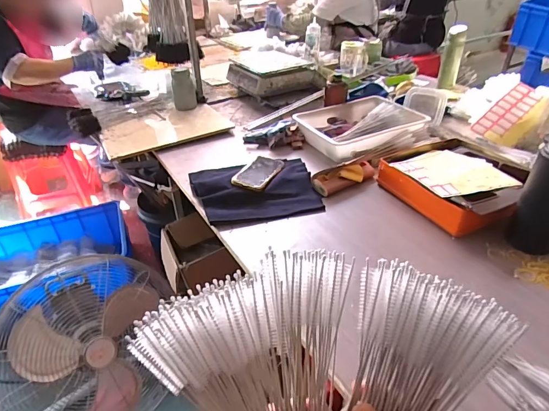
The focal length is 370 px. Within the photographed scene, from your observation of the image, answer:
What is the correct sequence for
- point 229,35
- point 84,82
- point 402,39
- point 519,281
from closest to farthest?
point 519,281 → point 84,82 → point 229,35 → point 402,39

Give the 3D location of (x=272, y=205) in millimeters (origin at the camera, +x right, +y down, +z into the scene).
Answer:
(-6, 0, 821)

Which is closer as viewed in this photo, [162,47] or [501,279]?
[501,279]

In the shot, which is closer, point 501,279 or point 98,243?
point 501,279

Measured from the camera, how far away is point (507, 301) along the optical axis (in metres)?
0.636

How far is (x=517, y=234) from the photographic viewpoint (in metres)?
0.714

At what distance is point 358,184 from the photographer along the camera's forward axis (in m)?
0.885

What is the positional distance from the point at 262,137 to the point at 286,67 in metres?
0.345

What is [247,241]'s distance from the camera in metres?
0.741

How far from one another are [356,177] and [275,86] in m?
0.553

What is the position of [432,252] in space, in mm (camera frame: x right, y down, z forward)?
(304, 90, 730)

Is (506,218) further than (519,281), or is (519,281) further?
(506,218)

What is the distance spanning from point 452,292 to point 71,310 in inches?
38.72

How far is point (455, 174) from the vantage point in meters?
0.811

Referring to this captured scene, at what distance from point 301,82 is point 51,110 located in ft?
3.335

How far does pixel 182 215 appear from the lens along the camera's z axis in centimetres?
127.3

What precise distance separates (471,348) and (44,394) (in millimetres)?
1105

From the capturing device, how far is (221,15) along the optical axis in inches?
86.22

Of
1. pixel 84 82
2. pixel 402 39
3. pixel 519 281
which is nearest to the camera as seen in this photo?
pixel 519 281

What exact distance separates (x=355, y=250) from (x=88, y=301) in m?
0.735

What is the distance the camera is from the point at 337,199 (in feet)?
2.796

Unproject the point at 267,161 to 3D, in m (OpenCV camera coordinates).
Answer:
(-0.019, -0.113, 0.943)

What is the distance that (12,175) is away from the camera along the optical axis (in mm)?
1568
